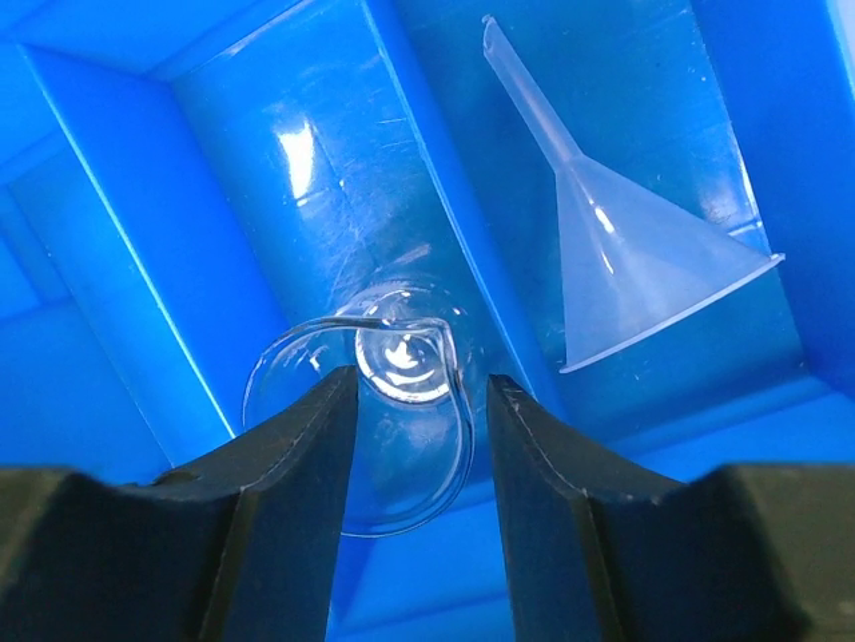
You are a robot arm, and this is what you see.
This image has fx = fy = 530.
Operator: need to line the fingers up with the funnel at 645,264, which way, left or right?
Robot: Right.
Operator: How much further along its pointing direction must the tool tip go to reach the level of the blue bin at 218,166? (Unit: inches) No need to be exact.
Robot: 3 inches.
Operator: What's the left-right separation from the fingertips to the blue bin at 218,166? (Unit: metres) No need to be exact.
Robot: Left 0.07 metres.
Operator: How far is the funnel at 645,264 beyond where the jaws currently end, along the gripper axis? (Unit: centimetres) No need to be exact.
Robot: 4 centimetres.
